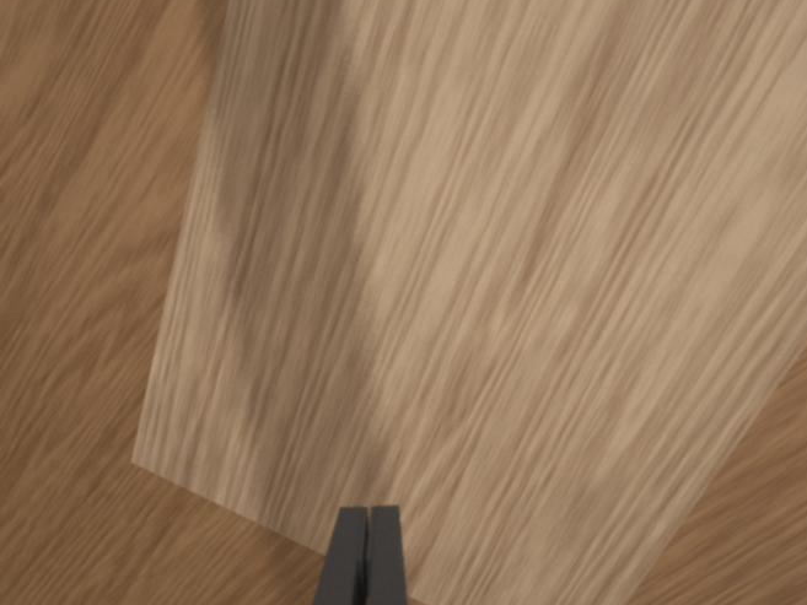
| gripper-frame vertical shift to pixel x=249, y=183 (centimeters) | 7 up |
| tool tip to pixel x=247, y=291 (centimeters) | 16 |
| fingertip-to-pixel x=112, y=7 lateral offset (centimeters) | 11 to the left |
